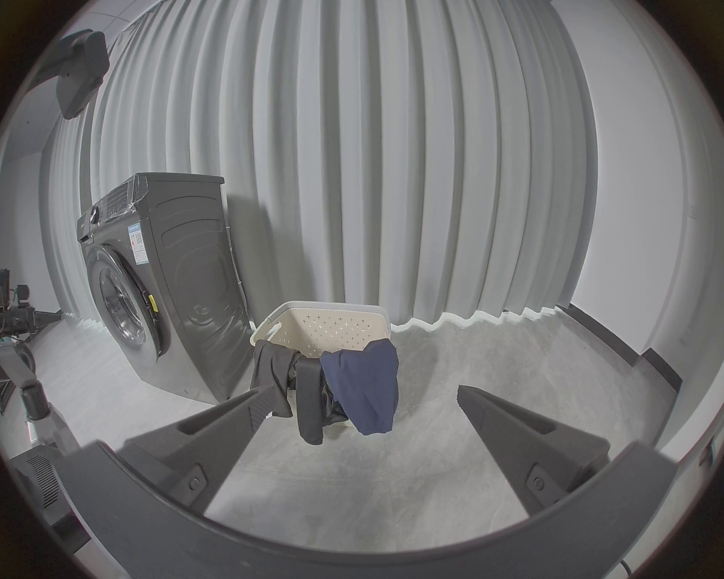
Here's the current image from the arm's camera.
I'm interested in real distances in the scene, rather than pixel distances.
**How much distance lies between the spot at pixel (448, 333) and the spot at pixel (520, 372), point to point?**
Roughly 43.7 centimeters.

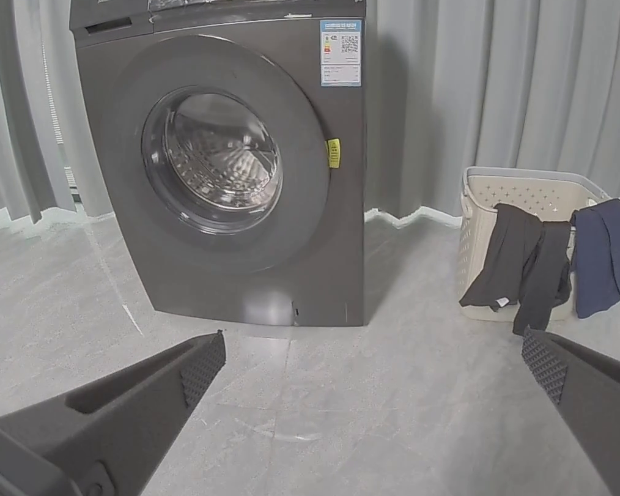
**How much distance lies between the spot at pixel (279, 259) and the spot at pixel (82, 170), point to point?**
Roughly 118.3 centimeters.

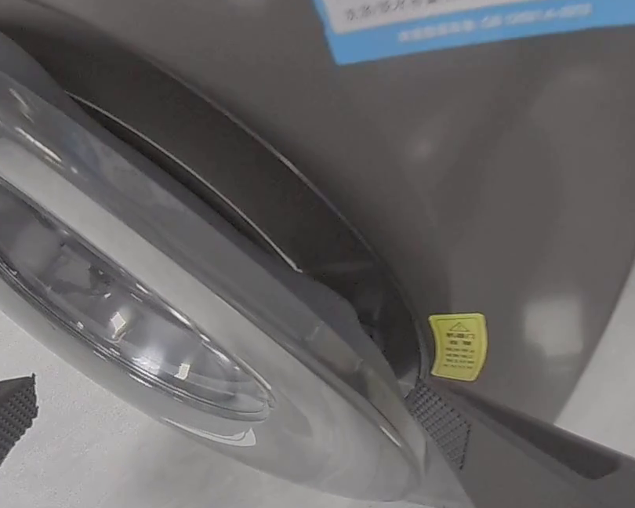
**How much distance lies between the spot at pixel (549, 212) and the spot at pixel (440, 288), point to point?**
Roughly 4.4 centimeters.

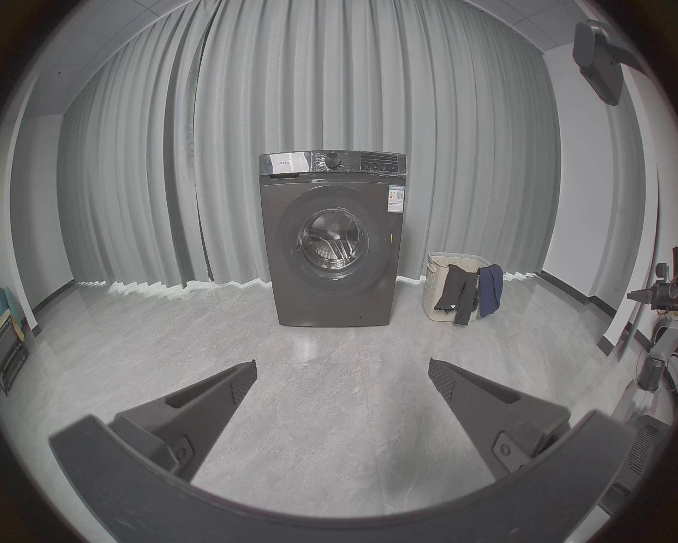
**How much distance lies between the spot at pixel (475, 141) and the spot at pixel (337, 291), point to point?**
Roughly 151.1 centimeters.

